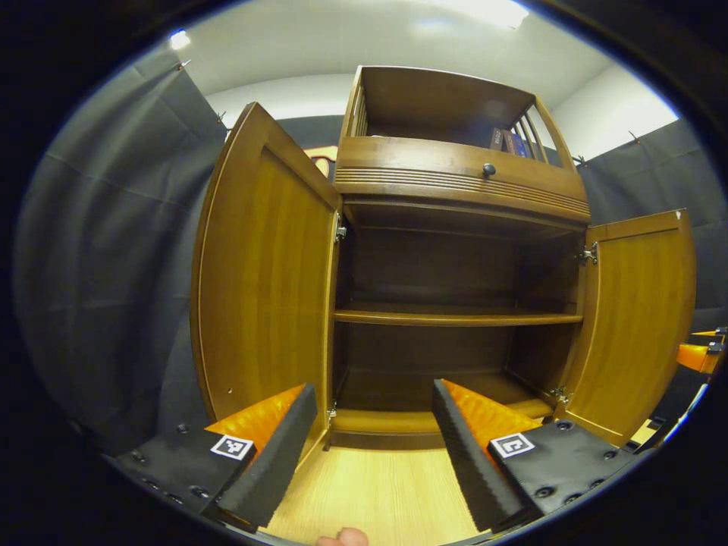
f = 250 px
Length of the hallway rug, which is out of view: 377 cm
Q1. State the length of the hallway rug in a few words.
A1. 377 cm

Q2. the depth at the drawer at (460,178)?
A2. In this image, the depth of the drawer at (460,178) is roughly 39.1 cm.

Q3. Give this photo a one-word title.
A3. Cabinet

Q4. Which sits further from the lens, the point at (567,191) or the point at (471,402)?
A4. Comparing the point at (471,402) with the point at (567,191), the object at greater depth is the point at (567,191).

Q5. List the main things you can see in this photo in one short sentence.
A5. A wooden cabinet with open doors, two gripper fingers with orange parts and printed markers, dark curtains and ceiling lights.

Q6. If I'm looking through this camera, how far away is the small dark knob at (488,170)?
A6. The estimated depth of the small dark knob at (488,170) from the camera is 37.1 cm.

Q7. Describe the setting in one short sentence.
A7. An indoor space with dark curtains around a wooden cabinet, which stands by a light wood-look surface.

